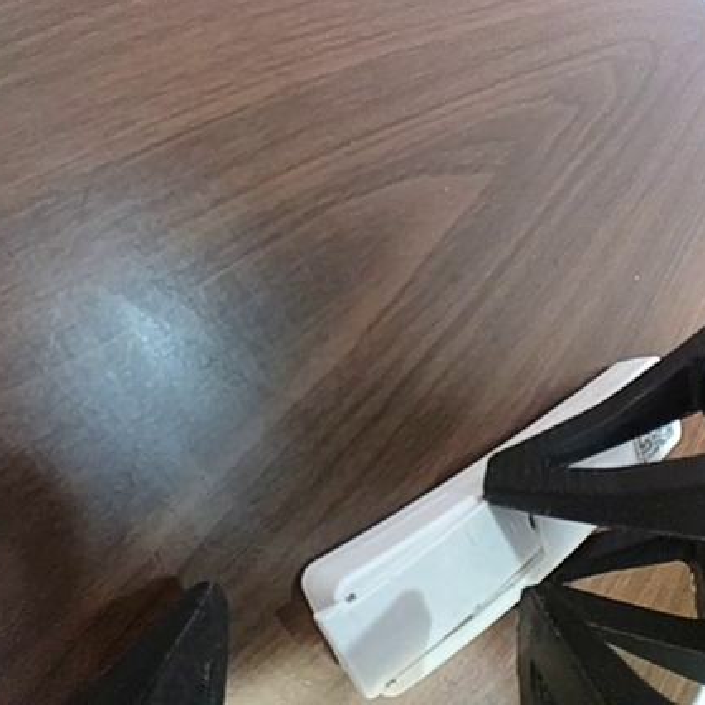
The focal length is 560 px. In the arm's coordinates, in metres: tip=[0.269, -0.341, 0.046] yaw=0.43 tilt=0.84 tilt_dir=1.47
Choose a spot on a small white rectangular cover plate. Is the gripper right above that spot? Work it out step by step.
Small white rectangular cover plate: at (409, 589)
Spot straight below the gripper: (323, 592)
Offset right in the picture ≈ 0.020 m
Offset up in the picture ≈ 0.000 m
Picture right, in the arm's axes = (cos(yaw), sin(yaw)) = (cos(0.43), sin(0.43)) = (0.909, 0.417)
Picture up, in the arm's axes = (-sin(yaw), cos(yaw)) = (-0.417, 0.909)
Move = offset right · picture right + offset up · picture up = 0.020 · (0.909, 0.417) + 0.000 · (-0.417, 0.909) = (0.018, 0.008) m
Target = tip + move = (0.269, -0.341) + (0.018, 0.008) = (0.287, -0.333) m
Distance to move = √(0.018² + 0.008²) = 0.01970 m
Lined up (within 0.02 m)? 0.01970 < 0.02, so yes
